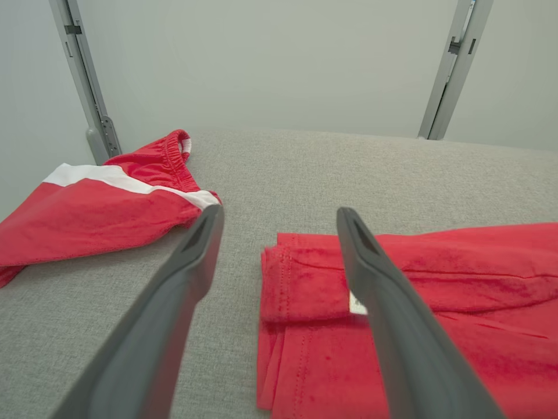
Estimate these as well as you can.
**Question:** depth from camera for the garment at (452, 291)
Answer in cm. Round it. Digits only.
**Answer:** 21

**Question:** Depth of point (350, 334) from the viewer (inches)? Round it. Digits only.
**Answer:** 7

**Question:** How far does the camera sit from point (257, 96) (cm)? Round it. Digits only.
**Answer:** 80

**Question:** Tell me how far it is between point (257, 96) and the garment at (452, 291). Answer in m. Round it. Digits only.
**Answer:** 0.73

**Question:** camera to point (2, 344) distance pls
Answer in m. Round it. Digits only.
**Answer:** 0.18

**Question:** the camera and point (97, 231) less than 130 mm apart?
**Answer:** No.

